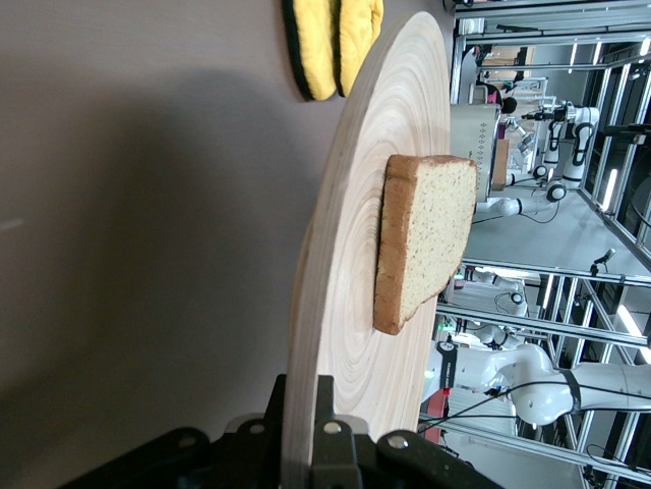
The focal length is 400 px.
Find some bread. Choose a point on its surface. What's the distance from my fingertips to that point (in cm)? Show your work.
Where the fingertips would meet: pixel (303, 398), depth ≈ 16.4 cm
Bread: pixel (428, 234), depth ≈ 24.5 cm
Forward = object depth - fingertip depth = 24.5 - 16.4 = 8.1 cm
Right of the fingertips ≈ 7.3 cm
Down from the fingertips ≈ -7.1 cm
Distance = √(forward² + right² + down²) = √(8.1² + 7.3² + (-7.1)²) = 13.0 cm
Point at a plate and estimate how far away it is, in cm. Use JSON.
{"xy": [356, 255], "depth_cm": 20.5}
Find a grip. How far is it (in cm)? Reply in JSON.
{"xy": [337, 448], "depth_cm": 10.6}
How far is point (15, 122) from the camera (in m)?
0.130
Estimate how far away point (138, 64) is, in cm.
17.5
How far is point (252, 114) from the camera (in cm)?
26.6
